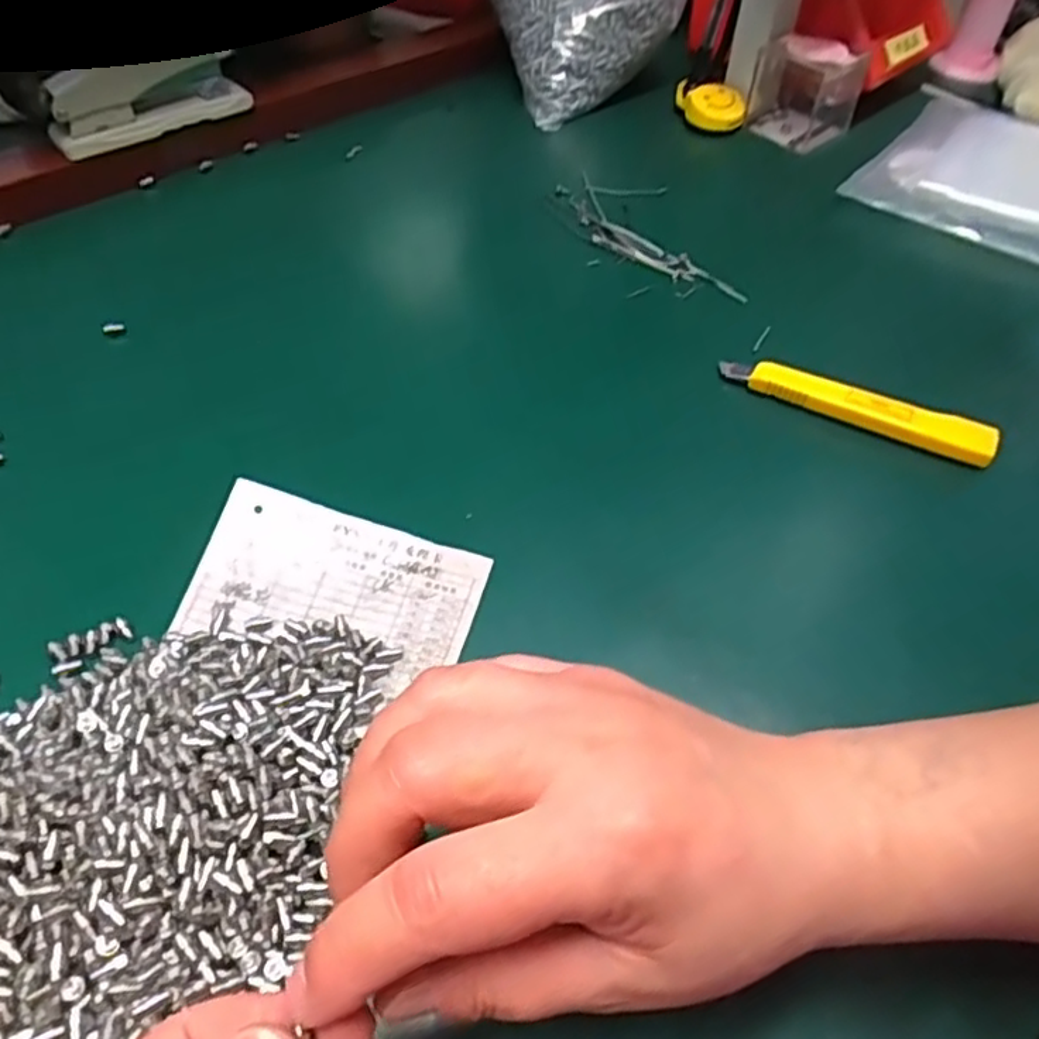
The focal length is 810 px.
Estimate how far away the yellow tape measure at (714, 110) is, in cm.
60.3
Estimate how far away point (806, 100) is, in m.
0.56
